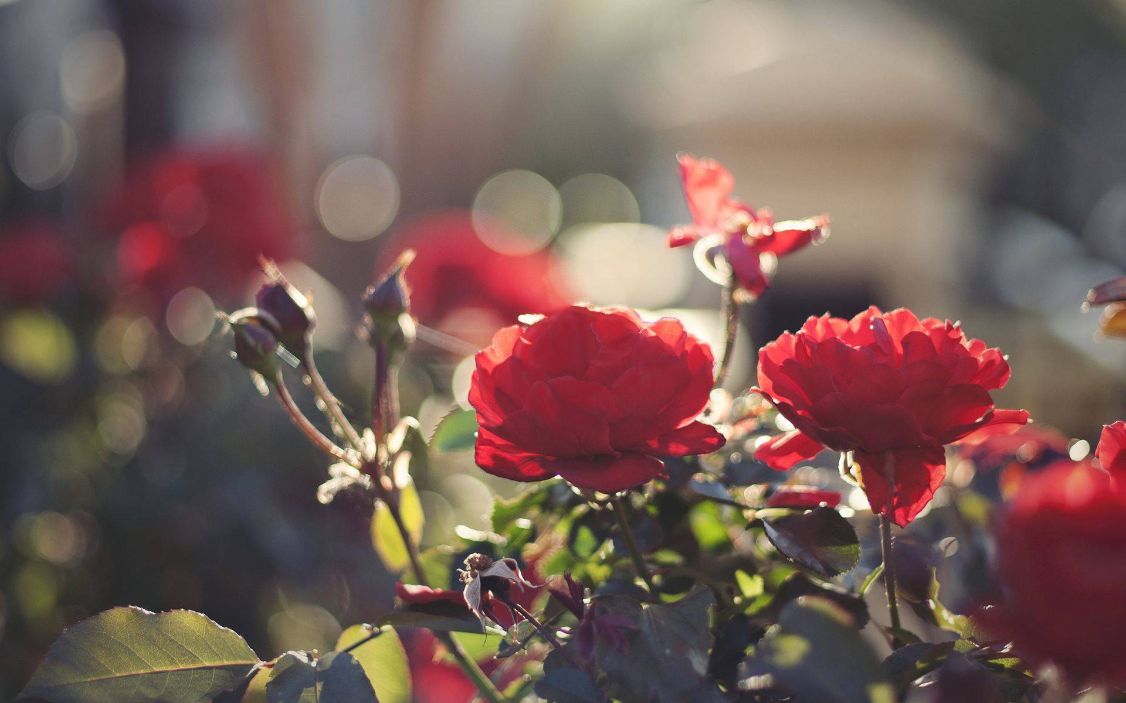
Operator: Figure out the length of the unopened rose bud at (286,310). [inches] Roughly is fine.
Robot: 1
Operator: Guess how far the unopened rose bud at (286,310) is from the lens. [inches] Roughly is fine.
Robot: 13
